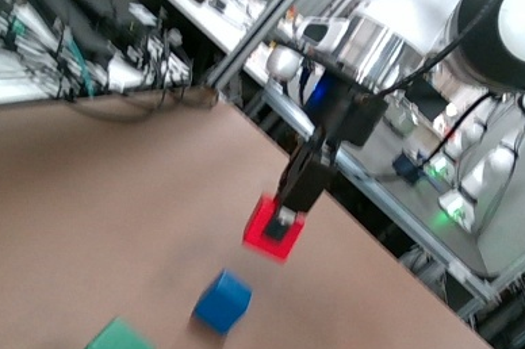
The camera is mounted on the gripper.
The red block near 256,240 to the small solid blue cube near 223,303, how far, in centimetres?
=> 9.2 centimetres
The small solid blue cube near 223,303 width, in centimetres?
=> 6.6 centimetres
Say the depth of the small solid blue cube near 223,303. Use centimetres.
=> 64.2 centimetres
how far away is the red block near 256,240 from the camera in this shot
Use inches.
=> 24.5 inches
